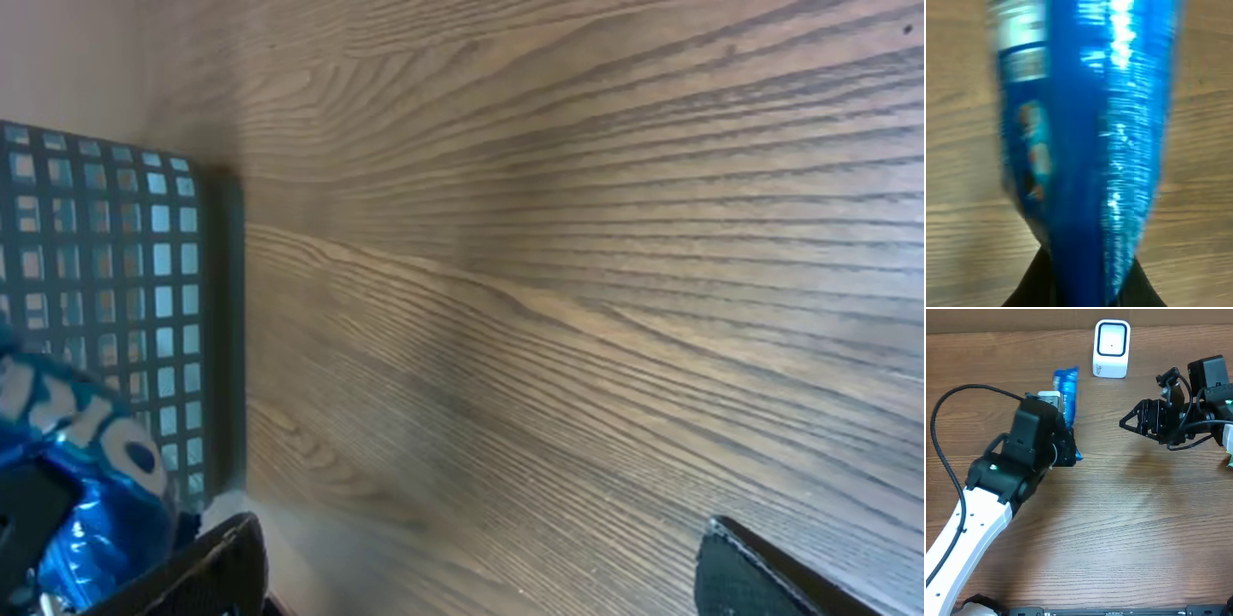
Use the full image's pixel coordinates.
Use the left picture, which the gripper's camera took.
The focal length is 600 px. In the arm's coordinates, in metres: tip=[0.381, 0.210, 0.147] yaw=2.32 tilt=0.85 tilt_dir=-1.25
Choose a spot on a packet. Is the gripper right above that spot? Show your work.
Packet: at (6, 462)
Where the gripper would land: (810, 397)
Gap right in the picture ~ -0.133 m
Gap up in the picture ~ -0.009 m
Picture right, in the arm's axes = (cos(yaw), sin(yaw)) = (cos(2.32), sin(2.32)) = (-0.681, 0.732)
Picture up, in the arm's axes = (-sin(yaw), cos(yaw)) = (-0.732, -0.681)
Move = gap right * picture right + gap up * picture up = -0.133 * (-0.681, 0.732) + (-0.009) * (-0.732, -0.681) = (0.097, -0.091) m
Target = tip + move = (0.381, 0.210) + (0.097, -0.091) = (0.478, 0.119) m
Distance to move = sqrt(0.097**2 + (-0.091)**2) = 0.133 m
Lined up (within 0.02 m)? 0.133 >= 0.02, so no
